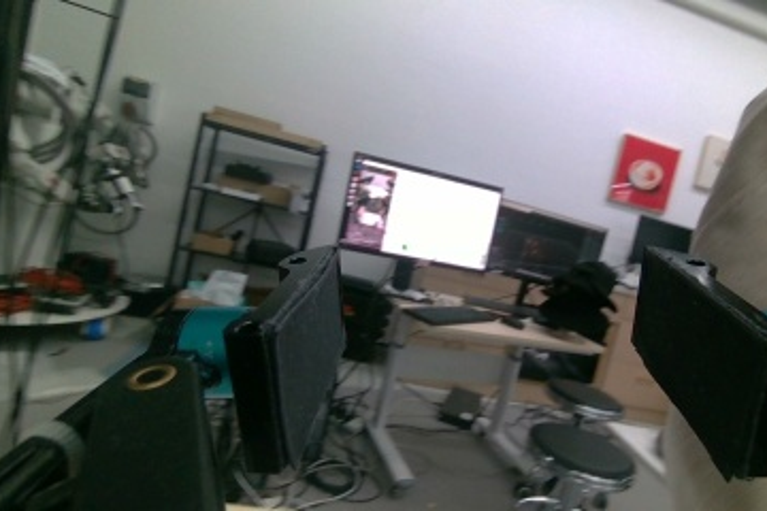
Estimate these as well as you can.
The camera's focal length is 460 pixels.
Give me the longest visible dimension of the monitor. A rough figure will do.
Maybe 0.6 m.
Determine the physical width of the monitor. A rough figure will do.
I'd estimate 0.3 m.
